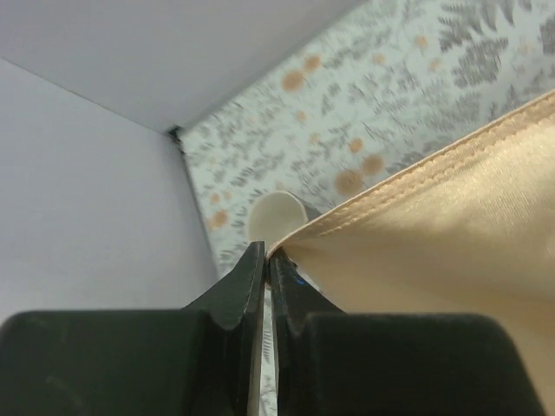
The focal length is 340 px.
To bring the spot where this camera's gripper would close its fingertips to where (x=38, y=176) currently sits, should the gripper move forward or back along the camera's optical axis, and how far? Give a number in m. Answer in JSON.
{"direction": "forward", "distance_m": 0.247}

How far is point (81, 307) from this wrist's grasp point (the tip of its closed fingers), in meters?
0.31

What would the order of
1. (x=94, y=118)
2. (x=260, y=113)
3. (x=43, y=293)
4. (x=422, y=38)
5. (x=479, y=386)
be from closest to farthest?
(x=479, y=386), (x=43, y=293), (x=422, y=38), (x=94, y=118), (x=260, y=113)

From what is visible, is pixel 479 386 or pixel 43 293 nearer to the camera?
pixel 479 386

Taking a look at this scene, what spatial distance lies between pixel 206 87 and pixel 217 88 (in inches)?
0.79

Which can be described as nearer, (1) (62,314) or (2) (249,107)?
(1) (62,314)

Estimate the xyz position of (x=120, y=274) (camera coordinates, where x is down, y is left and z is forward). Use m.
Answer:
(0.080, 0.191, 0.430)

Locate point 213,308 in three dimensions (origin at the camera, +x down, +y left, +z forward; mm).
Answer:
(22, 13, 79)

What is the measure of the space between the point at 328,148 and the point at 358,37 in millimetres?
187

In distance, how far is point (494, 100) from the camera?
42.5cm

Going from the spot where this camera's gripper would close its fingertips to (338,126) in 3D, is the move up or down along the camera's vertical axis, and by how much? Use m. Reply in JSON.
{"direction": "up", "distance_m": 0.149}

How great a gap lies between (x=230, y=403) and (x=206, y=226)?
568 mm

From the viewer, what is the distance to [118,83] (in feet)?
1.73

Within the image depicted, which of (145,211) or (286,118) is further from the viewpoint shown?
(286,118)

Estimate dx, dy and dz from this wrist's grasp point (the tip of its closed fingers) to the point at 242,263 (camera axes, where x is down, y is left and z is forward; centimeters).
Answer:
(0.0, 0.8, -3.4)

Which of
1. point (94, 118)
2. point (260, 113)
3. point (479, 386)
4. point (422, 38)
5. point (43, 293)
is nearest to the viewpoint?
point (479, 386)

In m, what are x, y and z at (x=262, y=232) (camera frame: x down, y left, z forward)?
(0.028, 0.011, 0.438)

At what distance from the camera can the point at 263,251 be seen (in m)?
0.13

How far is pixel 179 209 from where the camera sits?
60.0 cm

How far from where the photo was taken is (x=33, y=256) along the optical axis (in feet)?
1.14

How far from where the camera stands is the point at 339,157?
1.681 feet

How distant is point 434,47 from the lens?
1.562ft

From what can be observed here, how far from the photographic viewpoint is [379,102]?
0.50 m

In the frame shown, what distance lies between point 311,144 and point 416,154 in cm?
15.8

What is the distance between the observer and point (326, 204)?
1.663ft

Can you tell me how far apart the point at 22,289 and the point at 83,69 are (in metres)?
0.32

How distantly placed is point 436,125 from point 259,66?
0.31 m
